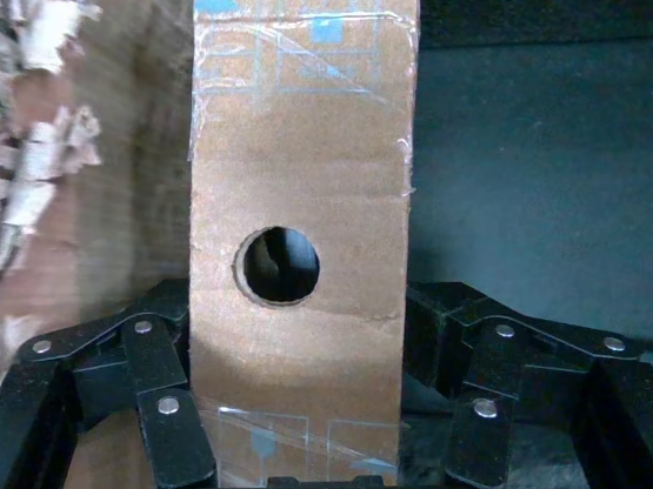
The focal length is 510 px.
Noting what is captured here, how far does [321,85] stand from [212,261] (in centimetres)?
5.0

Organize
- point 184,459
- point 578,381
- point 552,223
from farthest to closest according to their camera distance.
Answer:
point 552,223 > point 578,381 > point 184,459

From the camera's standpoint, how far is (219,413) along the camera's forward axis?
12.6 centimetres

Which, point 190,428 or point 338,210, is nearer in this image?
point 190,428

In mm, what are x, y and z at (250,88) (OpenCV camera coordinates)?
(-18, -37, 121)

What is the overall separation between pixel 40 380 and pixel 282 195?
6.6 cm

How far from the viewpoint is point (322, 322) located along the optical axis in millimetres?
124

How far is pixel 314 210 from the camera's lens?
4.81 inches

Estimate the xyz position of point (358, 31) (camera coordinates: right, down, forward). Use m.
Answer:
(0.007, -0.049, 0.119)

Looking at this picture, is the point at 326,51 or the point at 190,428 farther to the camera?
the point at 326,51

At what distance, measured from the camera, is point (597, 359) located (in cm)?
11.5

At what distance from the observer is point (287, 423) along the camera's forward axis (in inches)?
4.92

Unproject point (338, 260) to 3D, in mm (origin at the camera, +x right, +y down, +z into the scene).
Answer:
(2, 4, 123)

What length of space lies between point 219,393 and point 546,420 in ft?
0.250

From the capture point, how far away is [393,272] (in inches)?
4.82

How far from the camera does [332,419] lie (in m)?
0.125

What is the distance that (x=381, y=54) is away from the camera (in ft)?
0.391

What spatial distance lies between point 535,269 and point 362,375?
0.188 meters

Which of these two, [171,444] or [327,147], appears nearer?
[171,444]

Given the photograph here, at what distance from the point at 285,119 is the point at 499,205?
0.619 ft

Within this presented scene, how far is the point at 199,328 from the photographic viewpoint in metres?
0.125

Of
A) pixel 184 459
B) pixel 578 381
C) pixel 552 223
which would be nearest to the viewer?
pixel 184 459

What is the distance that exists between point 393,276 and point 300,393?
0.118 ft
